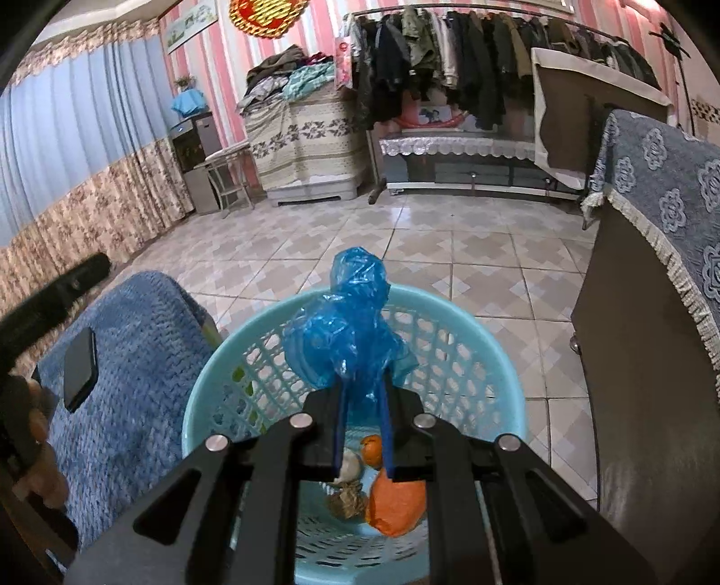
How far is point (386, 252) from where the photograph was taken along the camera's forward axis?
4.182 feet

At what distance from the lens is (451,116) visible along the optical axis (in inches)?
65.64

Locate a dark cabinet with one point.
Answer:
(639, 383)

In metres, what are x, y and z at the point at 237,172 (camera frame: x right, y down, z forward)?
(-1.180, -1.172, 2.265)

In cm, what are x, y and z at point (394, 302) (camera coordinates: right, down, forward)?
(3.1, 0.6, 26.1)

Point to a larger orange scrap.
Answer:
[396,506]

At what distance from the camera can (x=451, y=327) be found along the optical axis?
0.745 feet

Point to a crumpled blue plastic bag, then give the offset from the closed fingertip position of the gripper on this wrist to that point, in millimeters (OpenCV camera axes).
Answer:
[351, 324], offset (-5, -24, -12)

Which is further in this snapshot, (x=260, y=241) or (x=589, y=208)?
(x=260, y=241)

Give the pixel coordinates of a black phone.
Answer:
(80, 369)

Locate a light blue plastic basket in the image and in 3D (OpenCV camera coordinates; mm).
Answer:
(504, 374), at (99, 55, 168)

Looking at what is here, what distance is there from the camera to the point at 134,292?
0.345 meters

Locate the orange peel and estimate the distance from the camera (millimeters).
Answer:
[372, 450], 280 millimeters

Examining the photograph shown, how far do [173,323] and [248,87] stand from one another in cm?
197.7

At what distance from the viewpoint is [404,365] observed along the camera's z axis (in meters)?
0.121

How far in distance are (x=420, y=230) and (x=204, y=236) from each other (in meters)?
1.695

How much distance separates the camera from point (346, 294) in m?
0.136

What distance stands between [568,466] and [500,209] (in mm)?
1463

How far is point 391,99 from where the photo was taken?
1.499 metres

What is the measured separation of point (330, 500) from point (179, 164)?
3.144m

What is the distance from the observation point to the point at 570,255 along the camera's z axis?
105.1cm

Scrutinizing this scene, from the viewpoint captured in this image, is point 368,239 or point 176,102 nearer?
point 368,239
